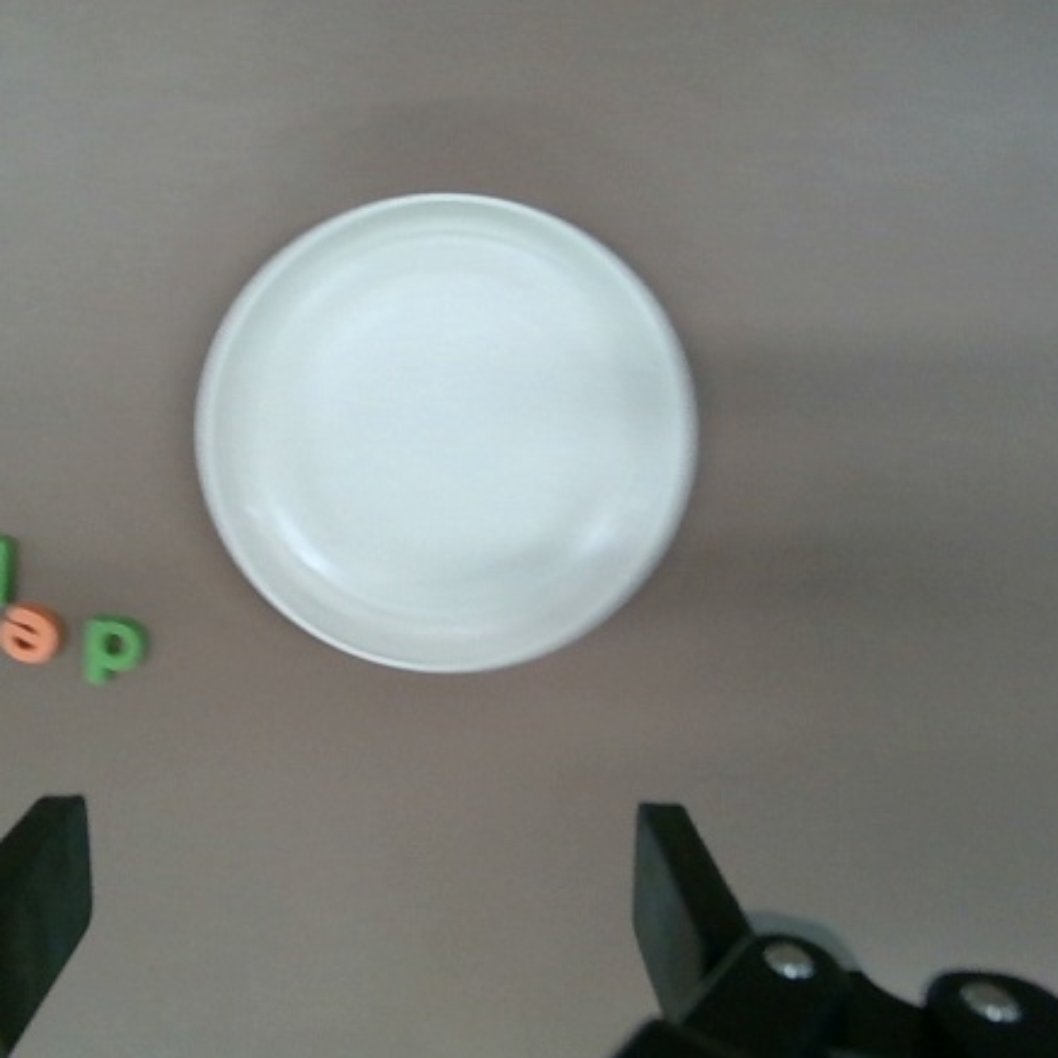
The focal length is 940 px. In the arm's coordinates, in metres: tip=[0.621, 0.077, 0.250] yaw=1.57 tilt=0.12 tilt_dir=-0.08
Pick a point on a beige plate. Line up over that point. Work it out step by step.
Beige plate: pixel (449, 434)
Where the gripper would land: (406, 485)
Gap right in the image ≈ 0.018 m
Gap up in the image ≈ 0.022 m
Image right, in the arm's axes = (cos(yaw), sin(yaw)) = (cos(1.57), sin(1.57)) = (0.001, 1.000)
Image up, in the arm's axes = (-sin(yaw), cos(yaw)) = (-1.000, 0.001)
Move = gap right × image right + gap up × image up = 0.018 × (0.001, 1.000) + 0.022 × (-1.000, 0.001) = (-0.022, 0.018) m
Goal = tip + move = (0.621, 0.077) + (-0.022, 0.018) = (0.599, 0.095) m
Length of the move = √((-0.022)² + 0.018²) = 0.028 m
Already lined up (within 0.02 m)? 0.028 ≥ 0.02, so no
